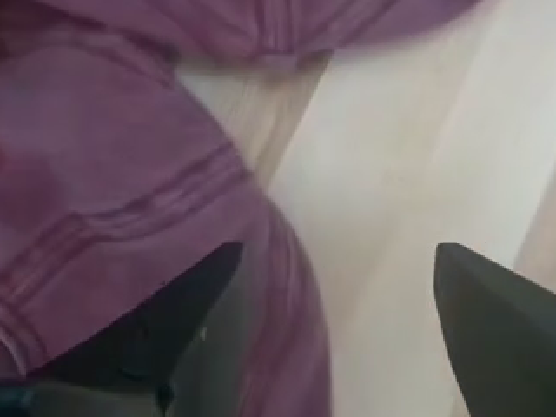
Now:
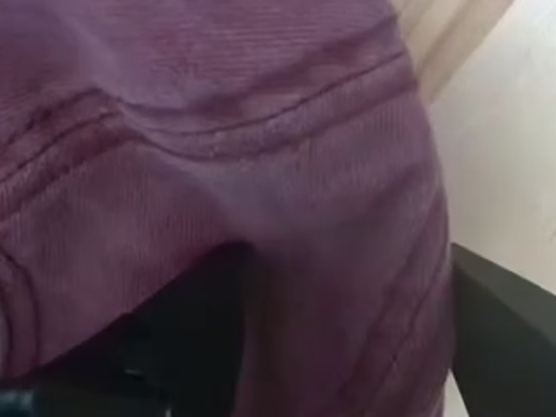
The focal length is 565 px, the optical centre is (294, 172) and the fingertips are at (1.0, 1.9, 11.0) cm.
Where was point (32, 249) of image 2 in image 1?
[45, 323]
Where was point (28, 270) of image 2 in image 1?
[43, 339]
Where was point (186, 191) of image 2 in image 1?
[132, 262]
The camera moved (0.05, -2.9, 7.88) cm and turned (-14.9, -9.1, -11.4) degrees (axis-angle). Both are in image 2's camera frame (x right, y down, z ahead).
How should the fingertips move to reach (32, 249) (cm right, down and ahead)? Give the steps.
In image 1: (45, 323)
Lens distortion: small
Without the rotation = (45, 323) rotated by (14.9, 9.1, 11.4) degrees = (142, 130)
Shift in y = 130 - 249 = -119 px
Pixels from centre = 130 - 172 = -42 px
Depth = (focal length * move down - pixels from centre * move ahead) / shift = (565 * (-2.9) - (-42) * 7.88) / (-119) = (-1638.5 - (-330.96)) / (-119) = -1307.54 / (-119) = 11.0 cm
Right of the camera = (x - centre x) * depth / focal length = (32 - 294) * 11.0 / 565 = -5.1 cm
Down from the camera = (y - centre y) * depth / focal length = (249 - 172) * 11.0 / 565 = 1.5 cm
Offset = (right, down, depth) - fingertips = (-5.1, 1.5, 11.0) - (1.0, 1.9, 11.0) = (-6.1, -0.4, 0.0) cm
Would the fingertips close on that exact spot? no
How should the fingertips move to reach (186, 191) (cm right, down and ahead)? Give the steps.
In image 1: (132, 262)
Lens distortion: small
Without the rotation = (132, 262) rotated by (14.9, 9.1, 11.4) degrees = (226, 90)
Shift in y = 90 - 191 = -101 px
Pixels from centre = 90 - 172 = -82 px
Depth = (focal length * move down - pixels from centre * move ahead) / shift = (565 * (-2.9) - (-82) * 7.88) / (-101) = (-1638.5 - (-646.16)) / (-101) = -992.34 / (-101) = 9.8 cm
Right of the camera = (x - centre x) * depth / focal length = (186 - 294) * 9.8 / 565 = -1.9 cm
Down from the camera = (y - centre y) * depth / focal length = (191 - 172) * 9.8 / 565 = 0.3 cm
Offset = (right, down, depth) - fingertips = (-1.9, 0.3, 9.8) - (1.0, 1.9, 11.0) = (-2.9, -1.6, -1.2) cm
Would the fingertips close on that exact spot? no
